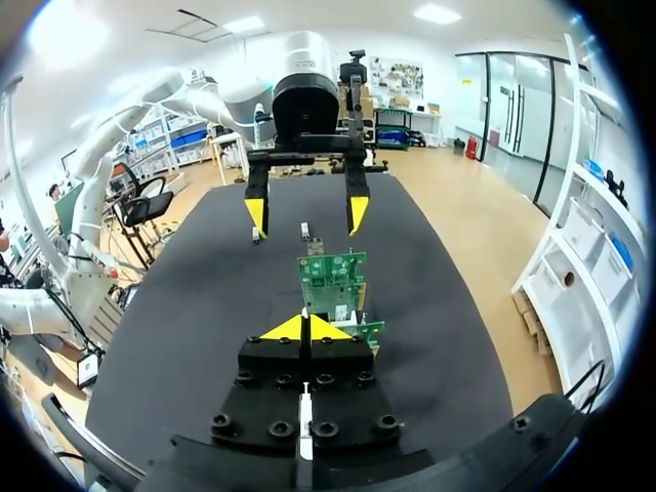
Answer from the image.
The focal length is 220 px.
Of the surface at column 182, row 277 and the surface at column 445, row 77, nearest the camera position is the surface at column 182, row 277.
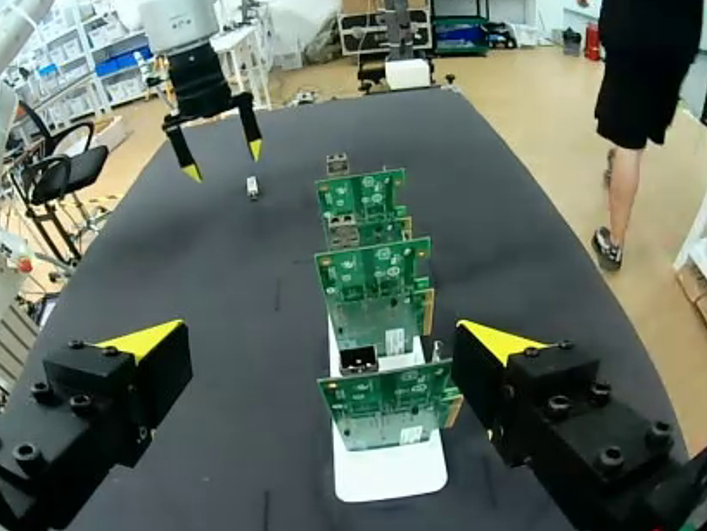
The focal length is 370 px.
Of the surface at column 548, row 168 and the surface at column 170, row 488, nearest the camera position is the surface at column 170, row 488.
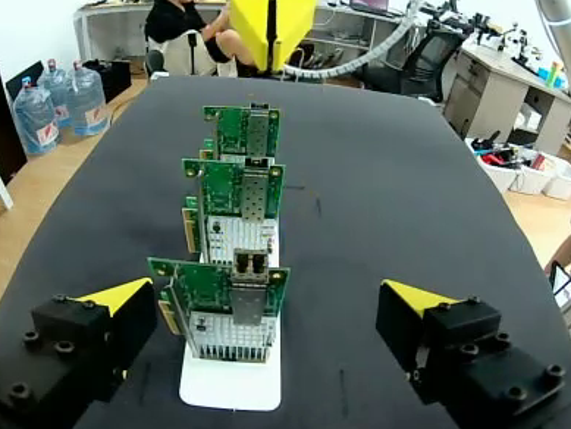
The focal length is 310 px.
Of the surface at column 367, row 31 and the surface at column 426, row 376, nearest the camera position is the surface at column 426, row 376.
